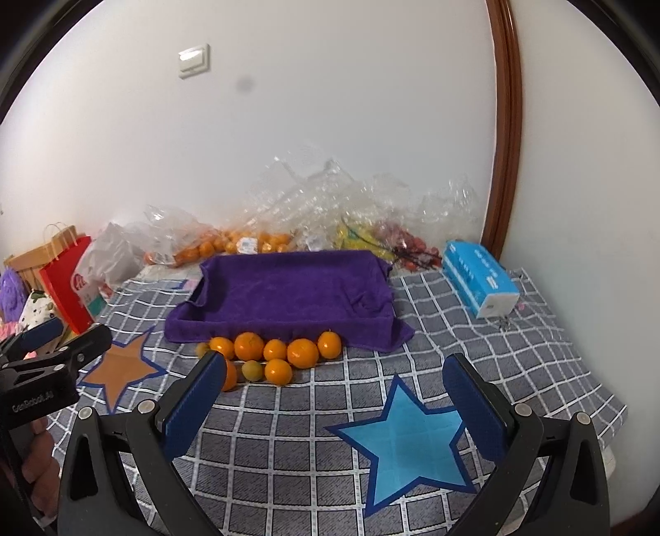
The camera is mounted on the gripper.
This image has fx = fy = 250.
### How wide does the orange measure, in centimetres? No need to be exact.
It's about 4 centimeters across.

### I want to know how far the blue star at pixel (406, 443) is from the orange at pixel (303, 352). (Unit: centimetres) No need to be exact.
Best guess: 17 centimeters.

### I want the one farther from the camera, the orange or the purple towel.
the purple towel

